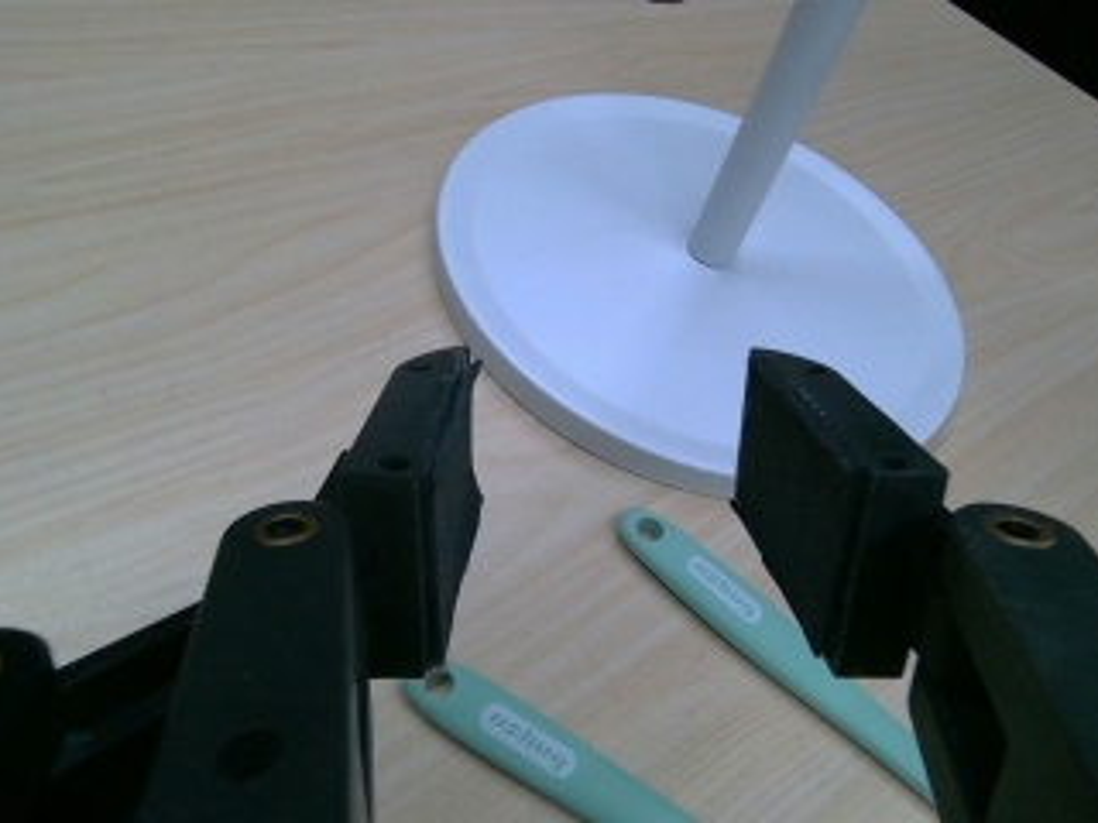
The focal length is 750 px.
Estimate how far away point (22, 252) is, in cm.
23.1
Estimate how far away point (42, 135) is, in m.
0.264
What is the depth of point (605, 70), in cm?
37.6
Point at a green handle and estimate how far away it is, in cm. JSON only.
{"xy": [485, 718], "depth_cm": 17.3}
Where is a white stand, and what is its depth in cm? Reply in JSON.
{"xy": [612, 327], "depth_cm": 25.3}
